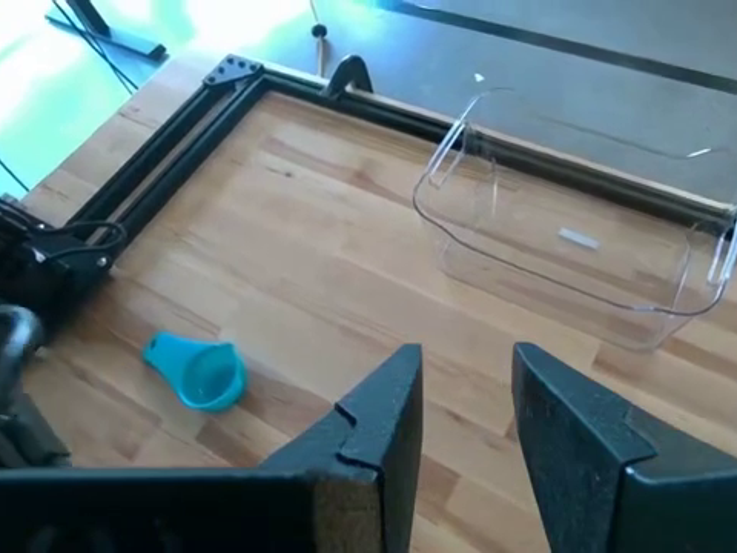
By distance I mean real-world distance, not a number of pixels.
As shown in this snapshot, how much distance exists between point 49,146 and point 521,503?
94.44 inches

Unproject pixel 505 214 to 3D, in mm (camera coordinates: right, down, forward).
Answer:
(149, -67, 524)

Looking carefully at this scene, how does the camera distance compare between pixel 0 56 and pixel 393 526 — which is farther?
pixel 0 56

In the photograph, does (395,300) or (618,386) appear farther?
(395,300)

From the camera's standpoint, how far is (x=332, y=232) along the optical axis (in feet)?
1.834

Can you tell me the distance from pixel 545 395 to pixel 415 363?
0.97 inches

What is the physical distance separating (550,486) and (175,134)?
0.680 metres

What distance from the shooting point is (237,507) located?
0.119ft

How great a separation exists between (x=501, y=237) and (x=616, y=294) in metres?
0.128

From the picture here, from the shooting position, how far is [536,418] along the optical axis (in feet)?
0.283

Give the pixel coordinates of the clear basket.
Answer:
[585, 237]

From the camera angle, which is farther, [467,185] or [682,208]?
[467,185]

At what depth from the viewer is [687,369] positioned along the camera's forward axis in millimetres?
407

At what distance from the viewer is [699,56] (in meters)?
1.731

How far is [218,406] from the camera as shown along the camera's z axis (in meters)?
0.457

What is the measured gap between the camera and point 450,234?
0.524m

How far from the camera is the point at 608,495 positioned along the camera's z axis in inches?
2.33

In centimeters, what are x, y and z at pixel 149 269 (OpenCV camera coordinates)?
(-24.2, -0.8, 58.5)
